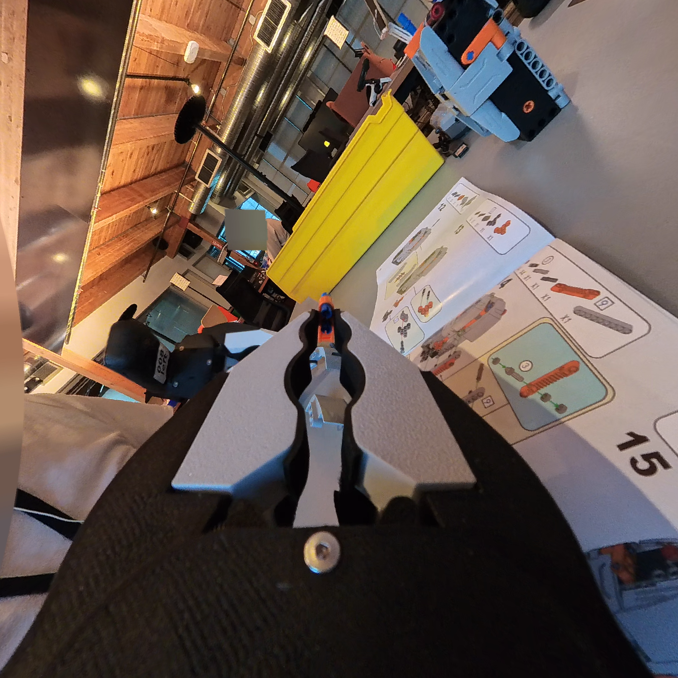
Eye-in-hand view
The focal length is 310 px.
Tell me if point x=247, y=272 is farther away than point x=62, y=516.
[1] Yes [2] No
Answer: 1
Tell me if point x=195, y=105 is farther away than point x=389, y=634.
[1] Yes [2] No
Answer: 1
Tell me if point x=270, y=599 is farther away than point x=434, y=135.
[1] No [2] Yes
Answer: 1
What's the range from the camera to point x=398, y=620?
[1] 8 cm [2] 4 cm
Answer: 2
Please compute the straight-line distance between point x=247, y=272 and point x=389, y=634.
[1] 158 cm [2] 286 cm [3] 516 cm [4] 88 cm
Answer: 3
